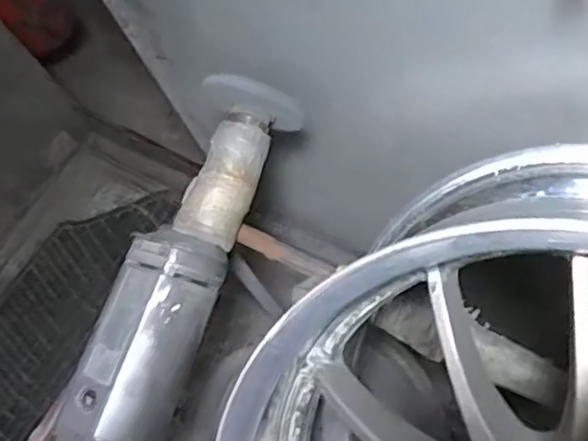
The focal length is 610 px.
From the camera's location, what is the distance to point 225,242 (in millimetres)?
661

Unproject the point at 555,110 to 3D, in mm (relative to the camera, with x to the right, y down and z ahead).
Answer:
(262, -109, 571)

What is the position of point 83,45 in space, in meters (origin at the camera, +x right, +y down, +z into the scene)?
(-0.493, -0.426, 1.499)

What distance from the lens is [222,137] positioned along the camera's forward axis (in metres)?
0.66

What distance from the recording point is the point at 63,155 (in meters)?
1.49

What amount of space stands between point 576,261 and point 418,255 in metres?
0.09

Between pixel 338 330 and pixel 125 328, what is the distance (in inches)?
9.18

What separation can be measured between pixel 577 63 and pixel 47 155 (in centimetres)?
124.0

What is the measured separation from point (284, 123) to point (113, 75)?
3.187 ft

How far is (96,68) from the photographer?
1533 mm

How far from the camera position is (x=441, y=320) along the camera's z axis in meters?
0.38

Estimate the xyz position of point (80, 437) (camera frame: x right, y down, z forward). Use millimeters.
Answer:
(-174, 177, 591)

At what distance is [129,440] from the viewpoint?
59.7 centimetres

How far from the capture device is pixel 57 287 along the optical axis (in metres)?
1.51

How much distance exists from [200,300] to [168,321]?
0.04 meters

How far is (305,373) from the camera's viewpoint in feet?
1.50

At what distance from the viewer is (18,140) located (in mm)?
1464
